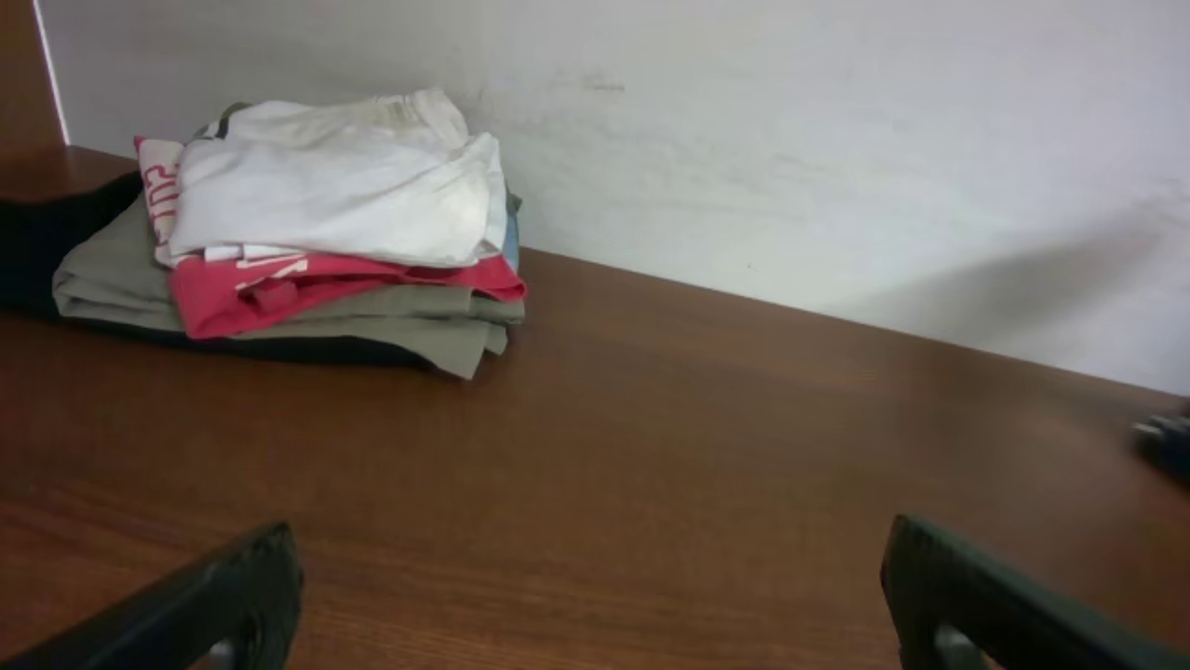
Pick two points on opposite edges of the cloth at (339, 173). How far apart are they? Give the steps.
Physical size ~ 20.2 cm
Endpoints: (180, 167), (503, 181)
Size in pixels = sqrt((503 - 180)**2 + (181 - 167)**2) = 323 px
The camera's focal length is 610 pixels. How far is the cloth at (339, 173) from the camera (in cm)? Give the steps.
Distance = focal length * physical size / size in pixels = 610 * 20.2 / 323 = 38.1 cm
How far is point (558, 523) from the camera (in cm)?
32.0
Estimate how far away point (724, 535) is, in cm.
33.8
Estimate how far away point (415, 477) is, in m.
0.33
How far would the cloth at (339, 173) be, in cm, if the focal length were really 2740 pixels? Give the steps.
Distance = focal length * physical size / size in pixels = 2740 * 20.2 / 323 = 171.4 cm
